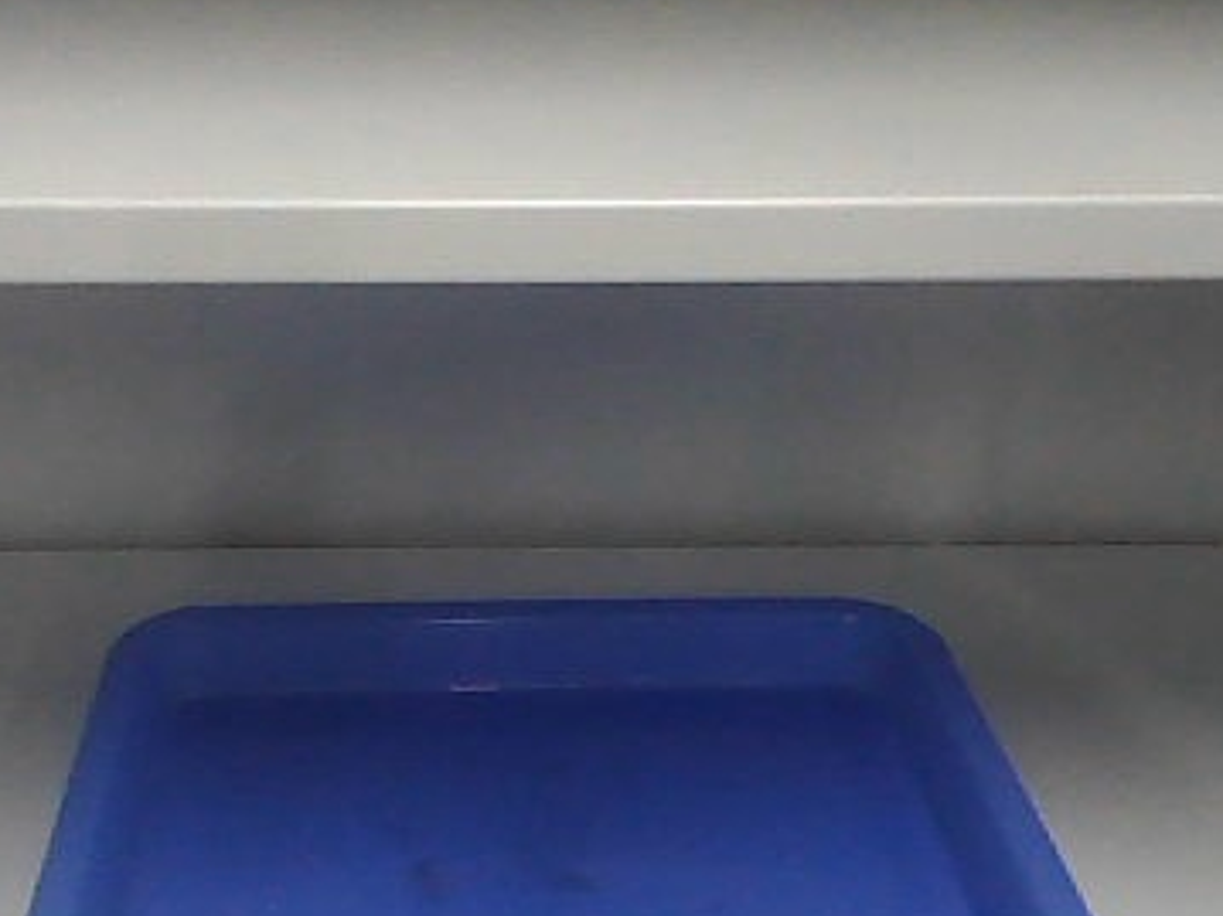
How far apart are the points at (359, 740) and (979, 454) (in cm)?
34.0
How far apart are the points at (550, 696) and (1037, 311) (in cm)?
29.6
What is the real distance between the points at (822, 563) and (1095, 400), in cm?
15.0
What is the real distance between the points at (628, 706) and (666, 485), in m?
0.16
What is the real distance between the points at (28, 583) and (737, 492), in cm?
33.6
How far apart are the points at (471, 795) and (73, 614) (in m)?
0.22
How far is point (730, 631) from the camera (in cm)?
68.3
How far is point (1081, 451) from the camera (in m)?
0.80
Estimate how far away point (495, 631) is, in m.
0.69
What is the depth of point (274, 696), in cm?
68.1
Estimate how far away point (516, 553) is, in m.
0.80
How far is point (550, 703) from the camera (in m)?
0.68
